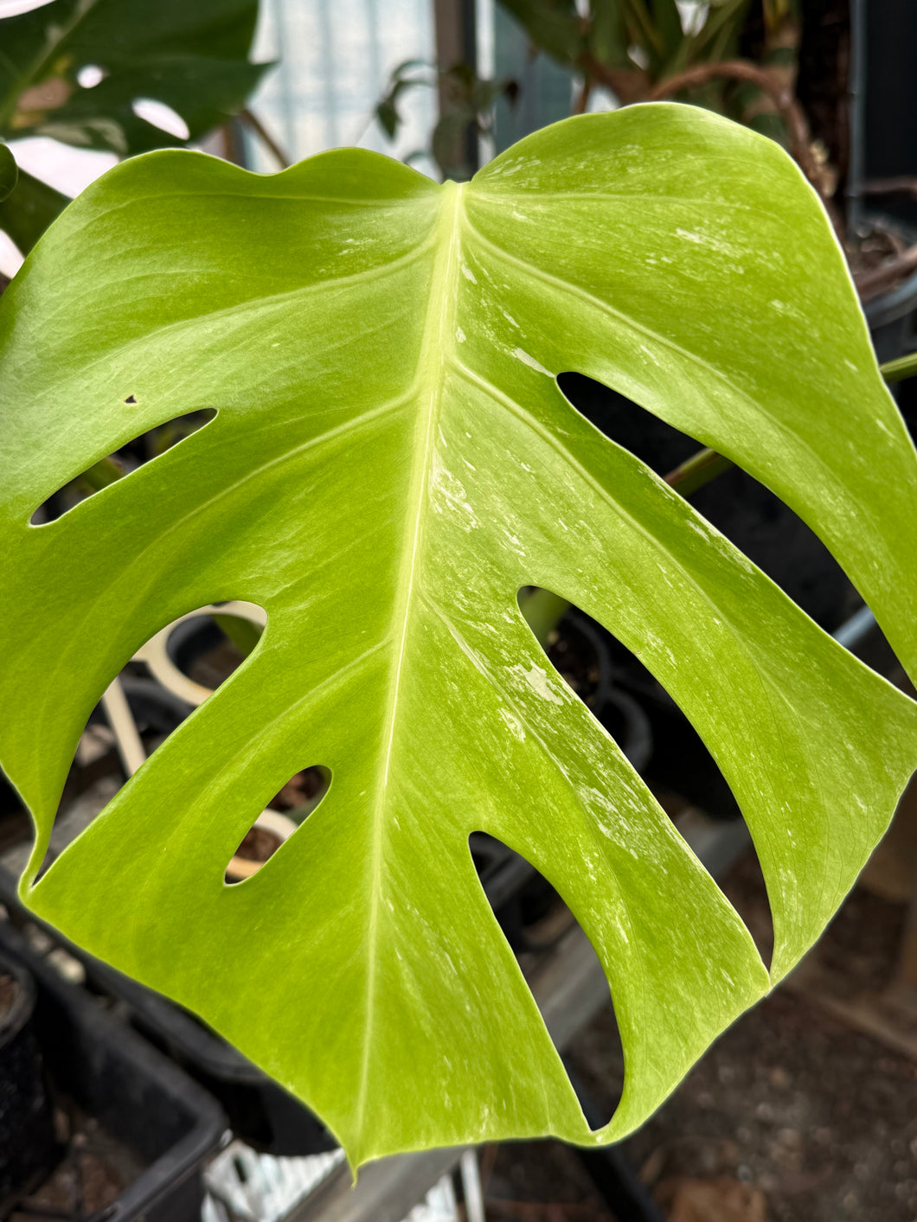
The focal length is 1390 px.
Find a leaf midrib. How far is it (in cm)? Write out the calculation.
Pixel: (406, 571)
Edges: (362, 1157), (450, 182)
Size in pixels = √((450 − 362)² + (1157 − 182)²) = 979 px
Physical size ≈ 28.0 cm
Depth = focal length × physical size ÷ size in pixels = 1390 × 28.0 ÷ 979 = 39.8 cm
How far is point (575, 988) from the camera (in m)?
0.562
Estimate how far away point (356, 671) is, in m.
0.391
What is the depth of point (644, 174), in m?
0.371
